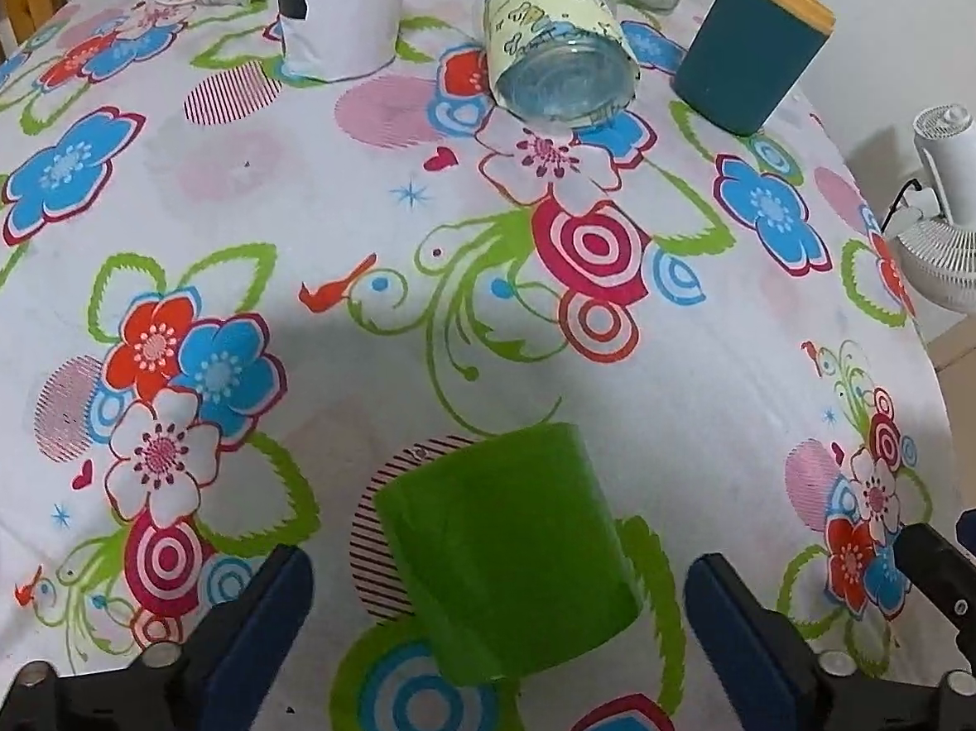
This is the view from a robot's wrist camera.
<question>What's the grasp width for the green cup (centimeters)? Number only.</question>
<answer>4.6</answer>
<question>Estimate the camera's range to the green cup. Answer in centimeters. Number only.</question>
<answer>9.4</answer>
